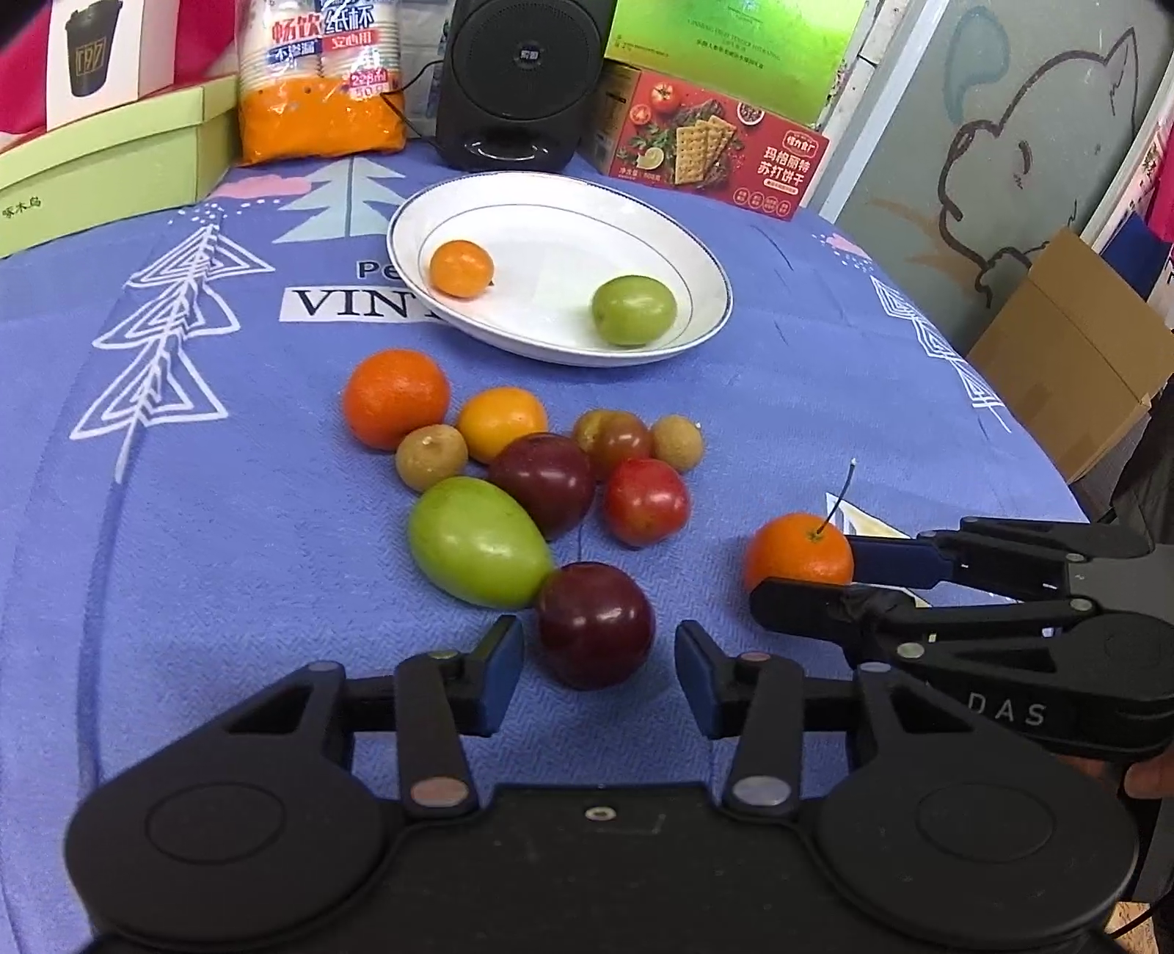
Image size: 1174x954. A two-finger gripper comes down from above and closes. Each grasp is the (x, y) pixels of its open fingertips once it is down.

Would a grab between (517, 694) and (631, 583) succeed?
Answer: Yes

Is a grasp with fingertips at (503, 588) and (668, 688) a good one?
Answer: No

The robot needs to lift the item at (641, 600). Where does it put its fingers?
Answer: [[471, 677], [685, 608]]

